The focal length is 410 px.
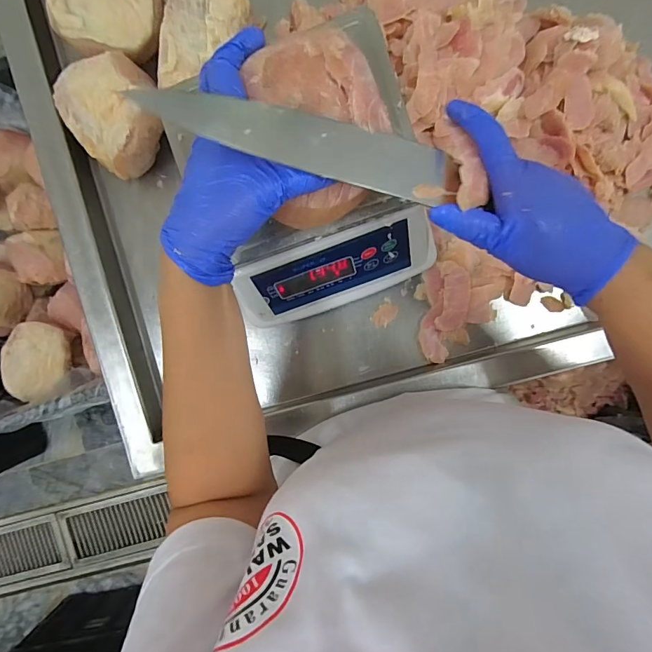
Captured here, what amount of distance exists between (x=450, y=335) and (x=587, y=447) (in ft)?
0.913

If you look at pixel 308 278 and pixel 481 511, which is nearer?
pixel 481 511

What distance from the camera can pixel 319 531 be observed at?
0.225m

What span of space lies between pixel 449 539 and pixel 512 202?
0.716ft

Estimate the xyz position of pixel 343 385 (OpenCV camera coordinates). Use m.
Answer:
(0.022, 0.076, 0.512)

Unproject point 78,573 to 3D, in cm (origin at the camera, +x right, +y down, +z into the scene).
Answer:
(-87.7, 87.6, 141.6)

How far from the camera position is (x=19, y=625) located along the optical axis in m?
1.397

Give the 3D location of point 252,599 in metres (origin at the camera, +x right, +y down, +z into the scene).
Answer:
(-0.036, 0.135, 0.198)

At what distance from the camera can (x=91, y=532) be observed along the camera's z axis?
144.6 centimetres

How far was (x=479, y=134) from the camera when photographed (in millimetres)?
307

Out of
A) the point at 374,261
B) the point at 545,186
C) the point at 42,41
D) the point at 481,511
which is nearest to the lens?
the point at 481,511

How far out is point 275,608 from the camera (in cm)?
19.4

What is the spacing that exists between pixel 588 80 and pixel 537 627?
0.528m

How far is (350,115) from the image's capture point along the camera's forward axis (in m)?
0.284

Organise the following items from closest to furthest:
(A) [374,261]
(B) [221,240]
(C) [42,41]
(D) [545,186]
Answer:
(B) [221,240] < (D) [545,186] < (A) [374,261] < (C) [42,41]

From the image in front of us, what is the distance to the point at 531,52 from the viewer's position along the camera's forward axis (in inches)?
18.75

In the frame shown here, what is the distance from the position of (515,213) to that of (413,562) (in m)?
0.227

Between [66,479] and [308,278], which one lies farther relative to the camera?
[66,479]

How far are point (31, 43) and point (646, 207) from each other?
2.475ft

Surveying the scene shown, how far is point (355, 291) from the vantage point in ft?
1.558

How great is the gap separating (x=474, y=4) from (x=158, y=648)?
62.0 cm

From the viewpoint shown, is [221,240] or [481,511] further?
[221,240]

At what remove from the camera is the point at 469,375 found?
464mm
